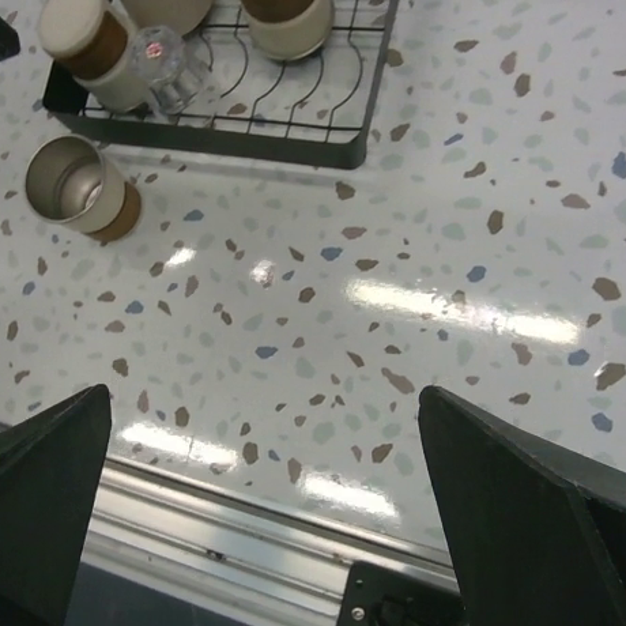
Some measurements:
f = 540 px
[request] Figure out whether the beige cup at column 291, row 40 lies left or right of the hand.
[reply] Right
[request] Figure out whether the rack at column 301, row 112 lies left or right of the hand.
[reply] Right
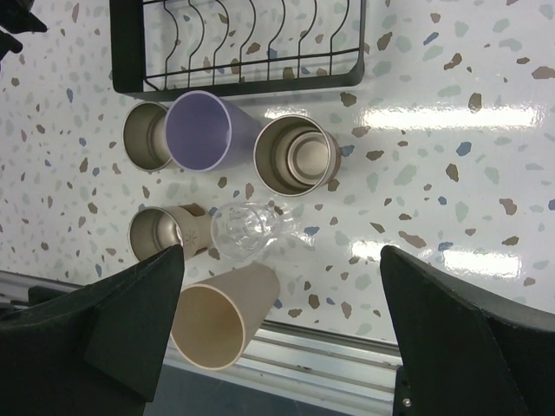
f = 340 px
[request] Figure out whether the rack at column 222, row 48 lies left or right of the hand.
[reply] Left
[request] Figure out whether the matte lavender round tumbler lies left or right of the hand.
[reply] Left
